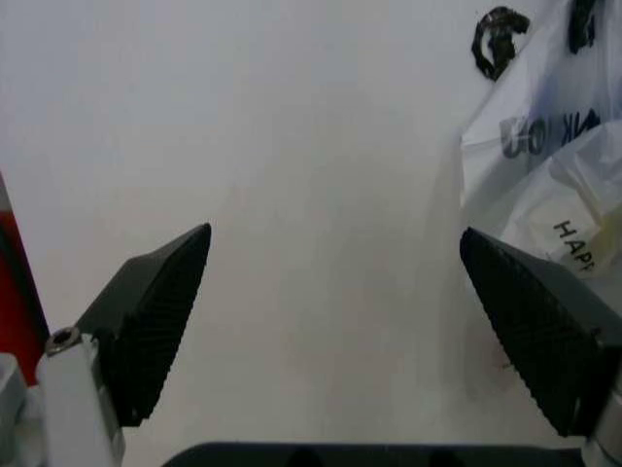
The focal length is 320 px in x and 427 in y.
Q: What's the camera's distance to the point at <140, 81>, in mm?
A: Approximately 412 mm.
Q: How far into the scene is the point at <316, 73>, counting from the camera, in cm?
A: Approximately 39.9 cm.
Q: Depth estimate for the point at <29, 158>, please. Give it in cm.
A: Approximately 44.2 cm.
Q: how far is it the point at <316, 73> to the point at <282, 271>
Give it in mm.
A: Approximately 207 mm.
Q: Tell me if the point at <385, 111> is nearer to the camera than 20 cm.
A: No.
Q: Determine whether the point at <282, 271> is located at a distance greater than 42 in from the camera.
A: No.
